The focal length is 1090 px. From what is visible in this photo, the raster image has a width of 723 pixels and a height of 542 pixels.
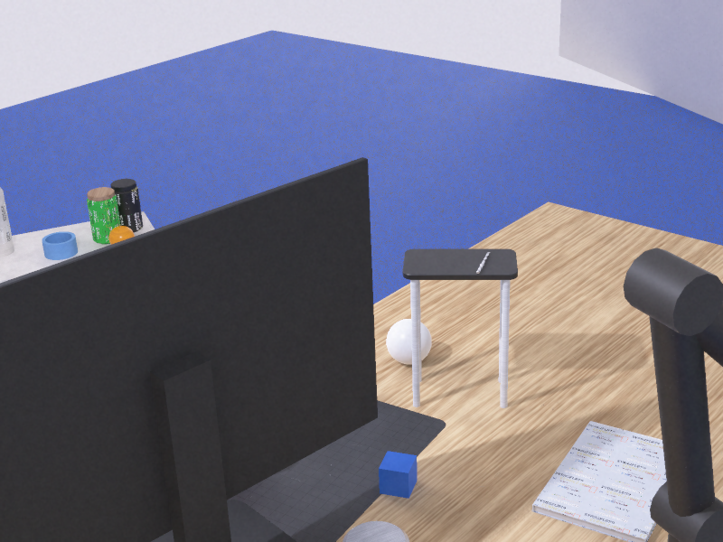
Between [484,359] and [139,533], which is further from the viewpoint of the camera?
[484,359]

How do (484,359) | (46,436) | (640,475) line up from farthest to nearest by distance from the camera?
1. (484,359)
2. (640,475)
3. (46,436)

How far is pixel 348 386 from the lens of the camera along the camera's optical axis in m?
1.272

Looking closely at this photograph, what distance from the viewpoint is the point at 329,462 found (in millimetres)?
1390

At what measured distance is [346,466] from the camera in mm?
1380

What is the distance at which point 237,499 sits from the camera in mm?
1329

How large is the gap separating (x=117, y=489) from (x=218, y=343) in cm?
17.5

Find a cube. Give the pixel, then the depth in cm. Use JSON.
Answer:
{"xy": [398, 474], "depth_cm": 130.6}

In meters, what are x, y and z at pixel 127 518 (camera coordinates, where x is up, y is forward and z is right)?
(-0.252, 1.103, -0.237)

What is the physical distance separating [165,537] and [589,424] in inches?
22.16

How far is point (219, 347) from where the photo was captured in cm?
111.7

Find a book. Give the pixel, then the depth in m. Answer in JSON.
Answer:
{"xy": [606, 483], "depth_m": 1.311}

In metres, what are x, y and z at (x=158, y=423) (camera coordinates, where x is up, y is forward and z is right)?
(-0.152, 1.087, -0.203)

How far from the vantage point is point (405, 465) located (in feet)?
4.312

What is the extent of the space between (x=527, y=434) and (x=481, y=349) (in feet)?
0.753

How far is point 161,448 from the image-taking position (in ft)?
3.614

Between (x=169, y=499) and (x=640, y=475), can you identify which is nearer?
(x=169, y=499)

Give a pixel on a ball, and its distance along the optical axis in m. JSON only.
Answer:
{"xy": [403, 341], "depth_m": 1.564}

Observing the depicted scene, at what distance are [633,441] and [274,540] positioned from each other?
0.479 metres

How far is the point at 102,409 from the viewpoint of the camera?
1.040 m
